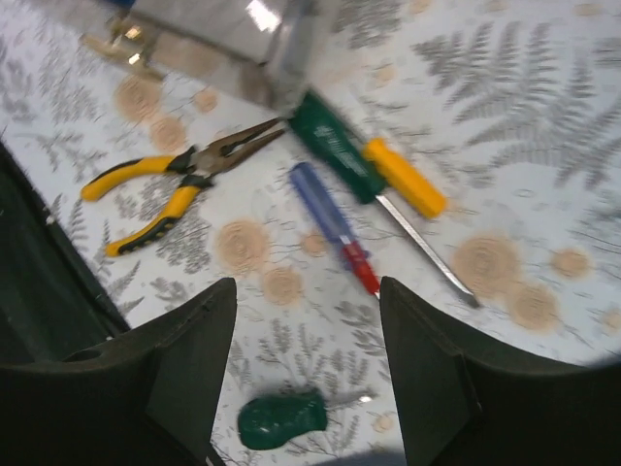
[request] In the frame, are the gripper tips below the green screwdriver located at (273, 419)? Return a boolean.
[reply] False
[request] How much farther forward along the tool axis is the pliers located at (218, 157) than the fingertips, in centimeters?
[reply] 14
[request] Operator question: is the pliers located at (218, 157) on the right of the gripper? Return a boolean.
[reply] False
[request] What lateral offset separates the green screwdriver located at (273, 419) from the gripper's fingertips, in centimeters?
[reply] left: 2
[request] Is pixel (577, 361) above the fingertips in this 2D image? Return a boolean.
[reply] False
